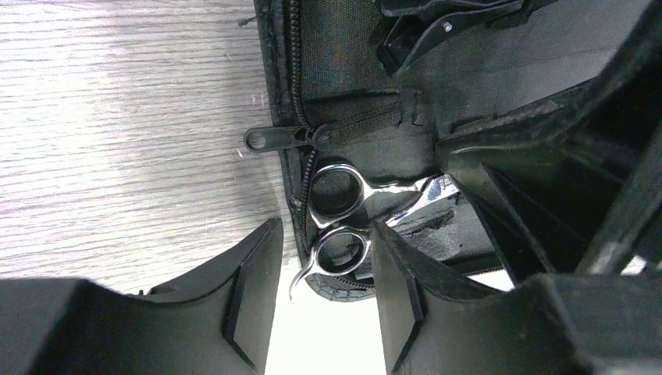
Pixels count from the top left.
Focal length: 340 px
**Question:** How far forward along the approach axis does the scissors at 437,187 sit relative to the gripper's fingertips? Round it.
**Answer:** 2 cm

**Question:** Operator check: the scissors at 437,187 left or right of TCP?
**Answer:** Right

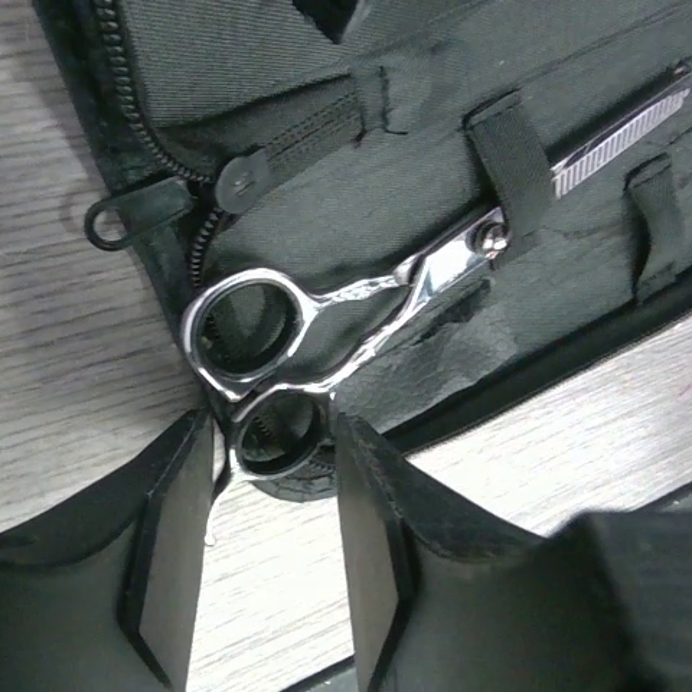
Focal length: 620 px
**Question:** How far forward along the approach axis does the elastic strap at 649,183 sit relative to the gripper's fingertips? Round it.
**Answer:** 6 cm

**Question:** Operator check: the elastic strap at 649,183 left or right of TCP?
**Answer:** Right

